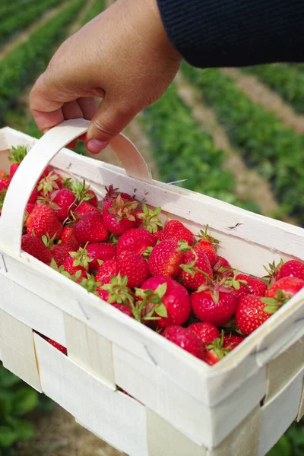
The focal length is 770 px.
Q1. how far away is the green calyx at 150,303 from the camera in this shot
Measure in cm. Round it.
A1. 52 centimeters

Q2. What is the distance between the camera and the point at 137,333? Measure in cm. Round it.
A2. 47 centimeters

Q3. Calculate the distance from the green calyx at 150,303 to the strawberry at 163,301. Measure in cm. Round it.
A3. 1 centimeter

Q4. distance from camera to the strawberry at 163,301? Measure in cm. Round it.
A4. 52 centimeters

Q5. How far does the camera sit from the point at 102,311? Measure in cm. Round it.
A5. 49 centimeters

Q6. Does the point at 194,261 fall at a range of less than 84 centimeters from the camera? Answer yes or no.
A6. Yes

